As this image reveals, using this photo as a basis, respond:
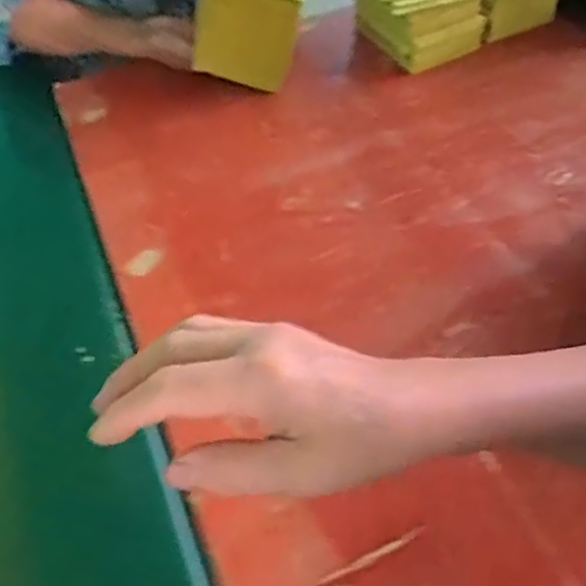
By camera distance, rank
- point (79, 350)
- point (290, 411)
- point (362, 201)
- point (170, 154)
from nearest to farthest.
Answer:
point (290, 411) → point (79, 350) → point (362, 201) → point (170, 154)

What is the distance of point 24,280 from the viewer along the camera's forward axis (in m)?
0.727

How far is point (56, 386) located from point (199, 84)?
0.456 m

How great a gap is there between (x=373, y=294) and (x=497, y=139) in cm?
29.9

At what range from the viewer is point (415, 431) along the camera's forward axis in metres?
0.284

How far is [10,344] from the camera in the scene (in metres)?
0.674

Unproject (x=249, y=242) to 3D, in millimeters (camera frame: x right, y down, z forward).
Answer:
(-46, -55, 698)

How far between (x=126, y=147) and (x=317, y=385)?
615 millimetres

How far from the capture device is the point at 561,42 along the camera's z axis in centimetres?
89.1

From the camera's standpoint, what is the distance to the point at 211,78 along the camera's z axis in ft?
2.851

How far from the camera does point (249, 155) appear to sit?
800mm

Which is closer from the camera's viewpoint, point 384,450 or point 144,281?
point 384,450

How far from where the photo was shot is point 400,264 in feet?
2.148

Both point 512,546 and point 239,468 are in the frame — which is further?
point 512,546

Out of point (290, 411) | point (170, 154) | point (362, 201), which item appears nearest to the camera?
point (290, 411)

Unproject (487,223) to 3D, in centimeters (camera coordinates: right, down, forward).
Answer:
(21.2, -7.5, 67.8)

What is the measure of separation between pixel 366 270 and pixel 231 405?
1.299 feet

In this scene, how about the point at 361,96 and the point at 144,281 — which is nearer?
the point at 144,281

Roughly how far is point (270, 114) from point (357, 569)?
1.849ft

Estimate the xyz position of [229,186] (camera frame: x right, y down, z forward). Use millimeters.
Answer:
(-75, -127, 767)

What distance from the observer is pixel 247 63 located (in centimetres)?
83.4

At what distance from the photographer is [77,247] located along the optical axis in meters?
0.726

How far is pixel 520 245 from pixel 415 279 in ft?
0.398
